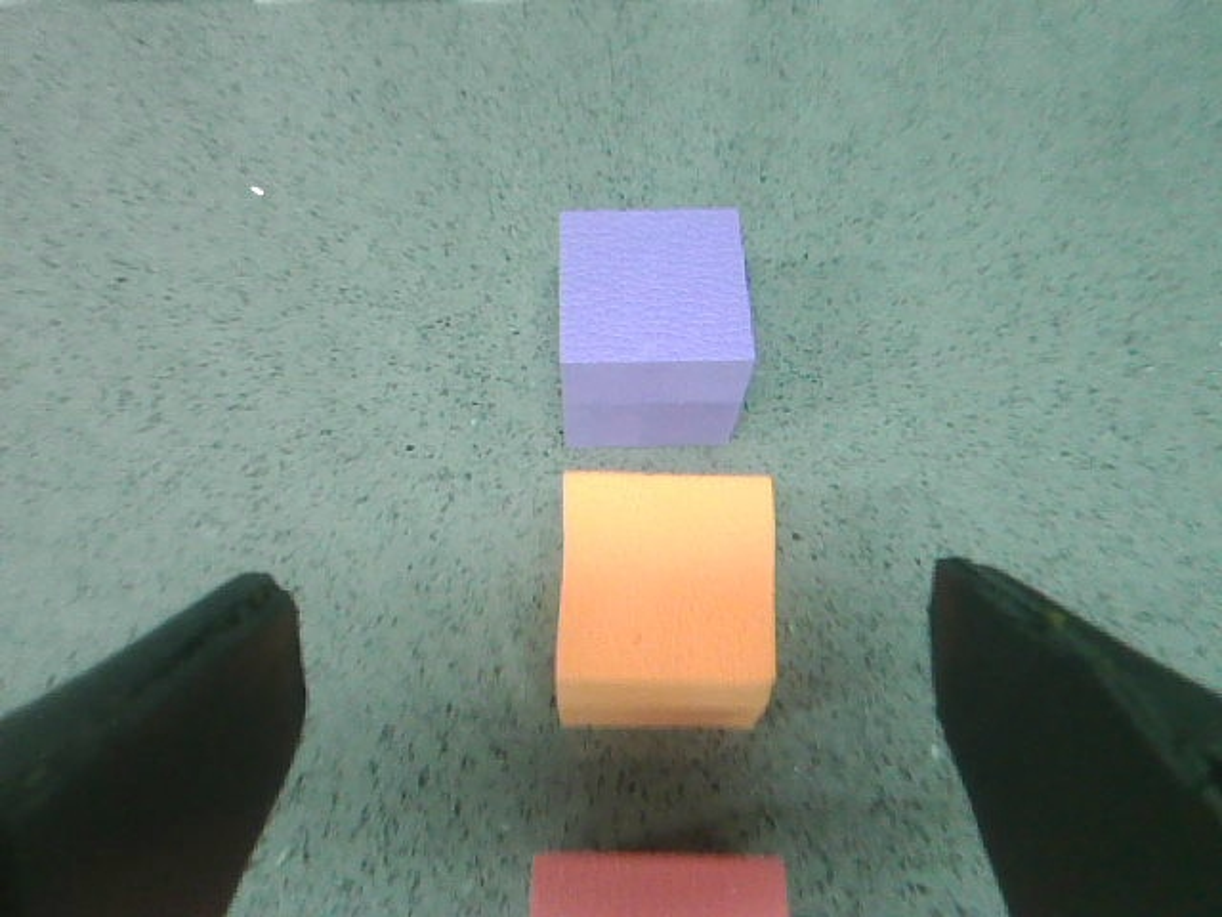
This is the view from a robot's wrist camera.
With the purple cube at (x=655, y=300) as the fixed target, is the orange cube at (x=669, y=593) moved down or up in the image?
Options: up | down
up
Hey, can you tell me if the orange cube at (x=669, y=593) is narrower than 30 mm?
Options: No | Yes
No
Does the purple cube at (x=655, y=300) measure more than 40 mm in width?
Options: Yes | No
Yes
